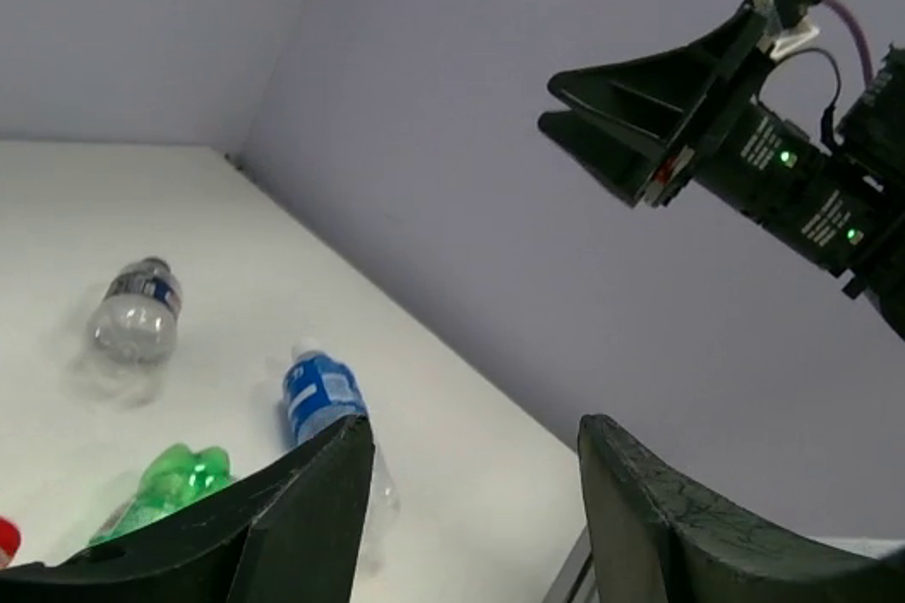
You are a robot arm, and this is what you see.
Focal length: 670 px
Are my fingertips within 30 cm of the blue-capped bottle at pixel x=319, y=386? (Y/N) N
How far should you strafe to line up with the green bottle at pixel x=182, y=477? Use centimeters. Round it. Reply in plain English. The left/right gap between the gripper fingers and the green bottle at pixel x=182, y=477 measures 19 cm left.
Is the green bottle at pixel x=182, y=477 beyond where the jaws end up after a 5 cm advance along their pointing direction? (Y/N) Y
